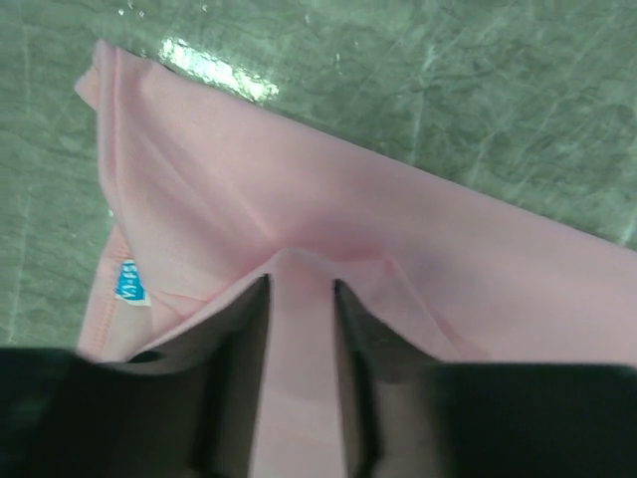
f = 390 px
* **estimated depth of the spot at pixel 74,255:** 19 centimeters
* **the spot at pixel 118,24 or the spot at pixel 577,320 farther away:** the spot at pixel 577,320
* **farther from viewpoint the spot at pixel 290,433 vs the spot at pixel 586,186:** the spot at pixel 290,433
